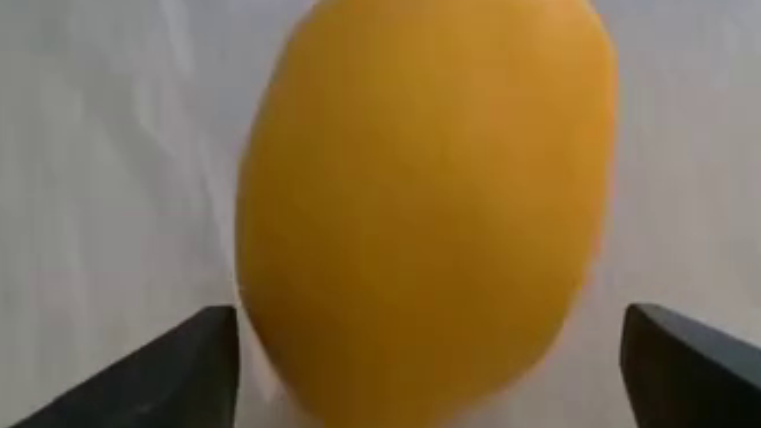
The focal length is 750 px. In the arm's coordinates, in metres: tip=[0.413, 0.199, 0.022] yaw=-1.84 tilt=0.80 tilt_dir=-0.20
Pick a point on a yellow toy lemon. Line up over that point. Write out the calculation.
Yellow toy lemon: at (431, 153)
Spot straight below the gripper: (447, 333)
Gap right in the picture ≈ -0.001 m
Gap up in the picture ≈ 0.015 m
Picture right, in the arm's axes = (cos(yaw), sin(yaw)) = (cos(-1.84), sin(-1.84)) = (-0.266, -0.964)
Picture up, in the arm's axes = (-sin(yaw), cos(yaw)) = (0.964, -0.266)
Move = gap right * picture right + gap up * picture up = -0.001 * (-0.266, -0.964) + 0.015 * (0.964, -0.266) = (0.015, -0.003) m
New position = tip + move = (0.413, 0.199) + (0.015, -0.003) = (0.428, 0.196) m
Length of the move = sqrt(0.015^2 + (-0.003)^2) = 0.015 m
Lined up already (within 0.02 m)? 0.015 < 0.02, so yes
